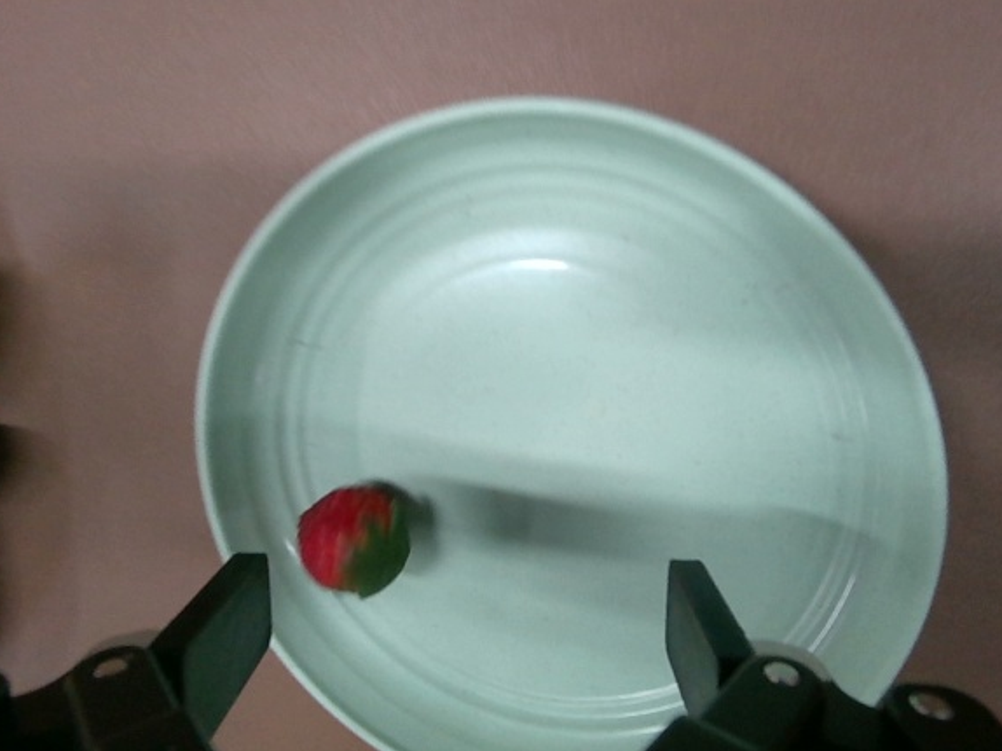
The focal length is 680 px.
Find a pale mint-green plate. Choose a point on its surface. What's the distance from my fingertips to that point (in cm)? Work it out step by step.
Where the fingertips would meet: at (469, 596), depth ≈ 16.4 cm
Pale mint-green plate: at (547, 315), depth ≈ 19.0 cm
Ahead = object depth - fingertip depth = 19.0 - 16.4 = 2.6 cm
Right of the fingertips ≈ 2.0 cm
Down from the fingertips ≈ -6.9 cm
Straight-line distance = √(ahead² + right² + down²) = √(2.6² + 2.0² + (-6.9)²) = 7.6 cm
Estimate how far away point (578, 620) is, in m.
0.204
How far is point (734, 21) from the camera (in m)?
0.166
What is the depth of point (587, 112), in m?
0.153
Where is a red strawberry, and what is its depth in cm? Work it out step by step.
Pixel: (353, 535)
Opposite edges: (299, 539), (409, 539)
Apparent span = 409 - 299 = 110 px
Physical span ≈ 3.2 cm
Distance from the camera = focal length × physical span / apparent span = 680 × 3.2 / 110 = 19.8 cm
